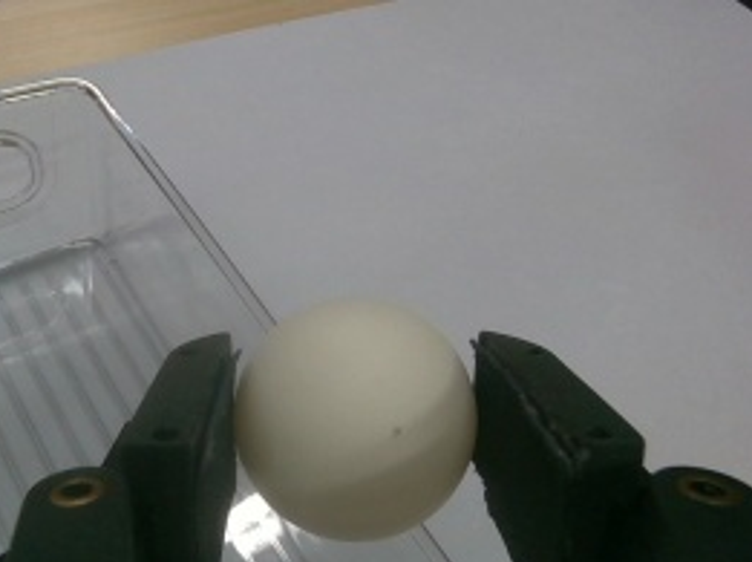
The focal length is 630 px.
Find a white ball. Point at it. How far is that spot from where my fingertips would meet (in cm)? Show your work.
Where the fingertips would meet: pixel (350, 381), depth ≈ 11.2 cm
White ball: pixel (355, 404), depth ≈ 8.5 cm
Ahead = object depth − fingertip depth = 8.5 − 11.2 = -2.7 cm
Right of the fingertips ≈ -0.2 cm
Down from the fingertips ≈ 0.2 cm
Distance = √(ahead² + right² + down²) = √((-2.7)² + (-0.2)² + 0.2²) = 2.7 cm
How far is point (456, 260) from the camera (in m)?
0.288
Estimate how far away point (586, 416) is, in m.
0.075
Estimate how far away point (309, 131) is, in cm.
32.0
